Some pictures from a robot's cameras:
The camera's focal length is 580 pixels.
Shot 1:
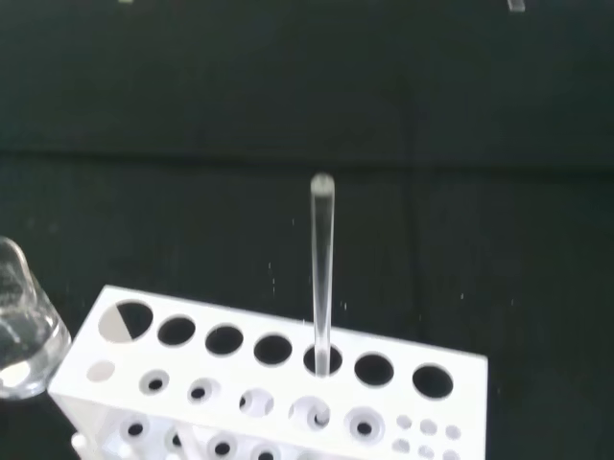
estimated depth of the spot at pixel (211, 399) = 31 cm
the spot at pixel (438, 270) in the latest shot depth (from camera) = 47 cm
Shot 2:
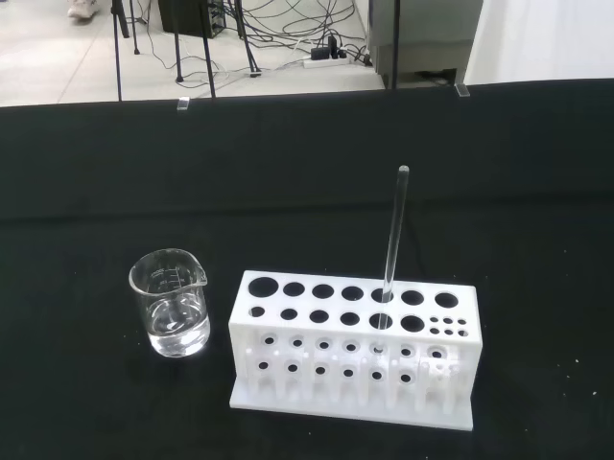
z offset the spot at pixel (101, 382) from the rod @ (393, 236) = 13 cm
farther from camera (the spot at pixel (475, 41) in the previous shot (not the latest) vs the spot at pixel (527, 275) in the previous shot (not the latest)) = The spot at pixel (475, 41) in the previous shot (not the latest)
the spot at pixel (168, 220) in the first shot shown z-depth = 51 cm
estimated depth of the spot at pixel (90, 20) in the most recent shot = 336 cm
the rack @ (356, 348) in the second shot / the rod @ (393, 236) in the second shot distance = 13 cm
